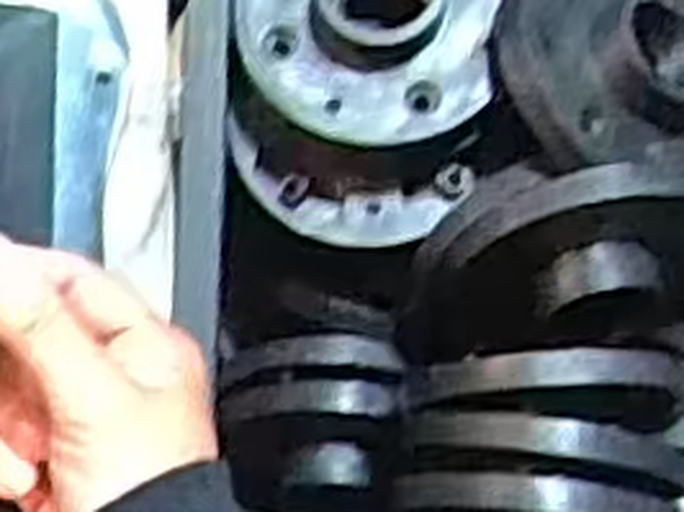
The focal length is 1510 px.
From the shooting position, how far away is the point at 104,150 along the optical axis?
0.51 m

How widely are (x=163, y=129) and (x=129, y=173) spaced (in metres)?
0.02

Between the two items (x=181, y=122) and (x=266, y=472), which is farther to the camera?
(x=266, y=472)

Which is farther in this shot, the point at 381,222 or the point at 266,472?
the point at 266,472

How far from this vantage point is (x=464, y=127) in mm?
516

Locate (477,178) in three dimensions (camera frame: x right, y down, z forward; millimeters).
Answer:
(46, -26, 524)

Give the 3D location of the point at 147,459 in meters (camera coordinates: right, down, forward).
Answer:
(-0.054, 0.056, 0.414)

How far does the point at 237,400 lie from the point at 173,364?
11.5 cm

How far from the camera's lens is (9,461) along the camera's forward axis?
442 mm

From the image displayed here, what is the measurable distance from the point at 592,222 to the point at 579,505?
91 mm

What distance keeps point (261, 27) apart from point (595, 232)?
0.13 metres

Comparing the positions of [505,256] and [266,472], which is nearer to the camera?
[505,256]

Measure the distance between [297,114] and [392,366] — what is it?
0.10 metres

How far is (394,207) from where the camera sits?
0.53m

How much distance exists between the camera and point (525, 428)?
0.50 meters

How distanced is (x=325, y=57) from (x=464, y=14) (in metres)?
0.05

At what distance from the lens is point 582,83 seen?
49.6 centimetres

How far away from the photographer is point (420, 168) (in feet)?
1.73

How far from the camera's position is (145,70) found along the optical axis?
0.52 m

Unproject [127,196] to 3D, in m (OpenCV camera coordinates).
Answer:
(-0.073, -0.020, 0.509)

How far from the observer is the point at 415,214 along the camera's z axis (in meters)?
0.52
